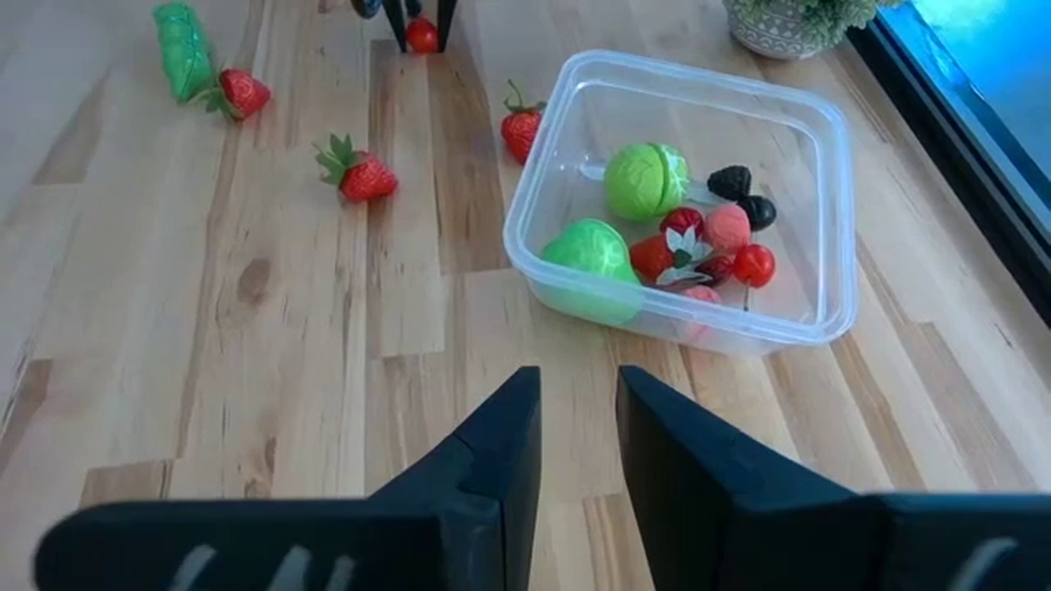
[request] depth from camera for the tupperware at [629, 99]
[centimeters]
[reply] 36.0 cm
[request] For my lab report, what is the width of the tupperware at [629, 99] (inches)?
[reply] 6.8 in
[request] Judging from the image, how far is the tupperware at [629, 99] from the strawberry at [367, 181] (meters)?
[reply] 0.181 m
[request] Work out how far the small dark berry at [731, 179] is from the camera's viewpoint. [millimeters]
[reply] 336 mm
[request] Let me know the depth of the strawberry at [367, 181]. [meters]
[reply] 0.329 m
